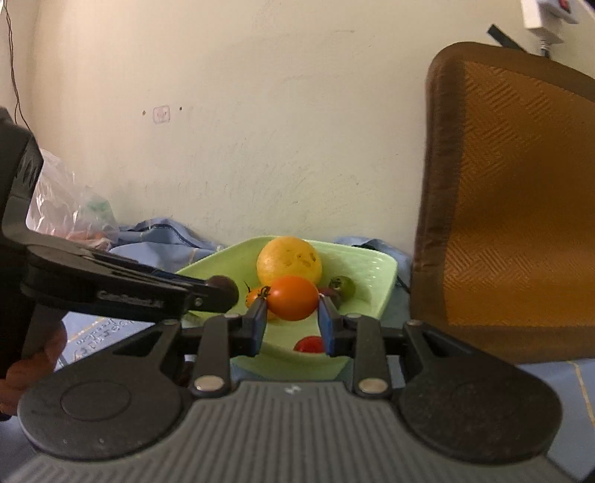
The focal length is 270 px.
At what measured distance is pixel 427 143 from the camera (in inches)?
9.63

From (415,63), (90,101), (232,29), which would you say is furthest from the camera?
(90,101)

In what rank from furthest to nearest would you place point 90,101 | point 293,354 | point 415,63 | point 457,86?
point 90,101 → point 415,63 → point 457,86 → point 293,354

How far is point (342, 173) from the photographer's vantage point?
0.30 meters

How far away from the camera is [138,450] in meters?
0.03

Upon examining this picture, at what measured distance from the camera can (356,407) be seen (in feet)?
0.16

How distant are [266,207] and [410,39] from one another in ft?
0.89

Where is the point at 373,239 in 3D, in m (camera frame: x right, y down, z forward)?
(0.097, 0.000, 0.311)

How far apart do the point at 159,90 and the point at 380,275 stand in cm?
38.3

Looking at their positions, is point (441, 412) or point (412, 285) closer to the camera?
point (441, 412)

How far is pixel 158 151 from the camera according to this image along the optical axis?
0.38 meters

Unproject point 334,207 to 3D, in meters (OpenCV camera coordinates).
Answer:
(0.052, -0.038, 0.324)

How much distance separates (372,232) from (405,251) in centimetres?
4.5

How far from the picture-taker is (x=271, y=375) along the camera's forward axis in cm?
15.9

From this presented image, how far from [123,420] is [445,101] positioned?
0.994 ft

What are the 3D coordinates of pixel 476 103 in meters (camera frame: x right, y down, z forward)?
(0.180, -0.132, 0.199)

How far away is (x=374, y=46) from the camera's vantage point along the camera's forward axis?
0.770ft

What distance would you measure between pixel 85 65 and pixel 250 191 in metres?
0.45

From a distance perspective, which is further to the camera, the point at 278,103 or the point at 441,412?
the point at 278,103

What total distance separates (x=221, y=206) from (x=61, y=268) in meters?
0.30

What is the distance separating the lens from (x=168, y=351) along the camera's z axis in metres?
0.07

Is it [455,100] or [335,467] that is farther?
[455,100]

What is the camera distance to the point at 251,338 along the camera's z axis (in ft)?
0.30
